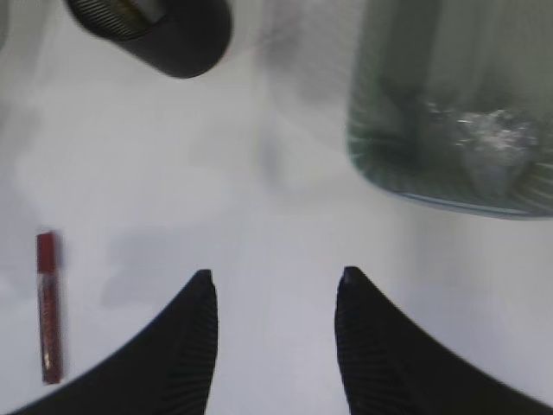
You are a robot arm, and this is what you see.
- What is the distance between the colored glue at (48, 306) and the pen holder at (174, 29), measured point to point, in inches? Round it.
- About 10 inches.
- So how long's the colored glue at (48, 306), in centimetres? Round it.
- About 13 centimetres.
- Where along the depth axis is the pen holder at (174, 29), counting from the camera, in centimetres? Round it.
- About 27 centimetres.
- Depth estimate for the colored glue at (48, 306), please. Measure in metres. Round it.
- About 0.37 metres.
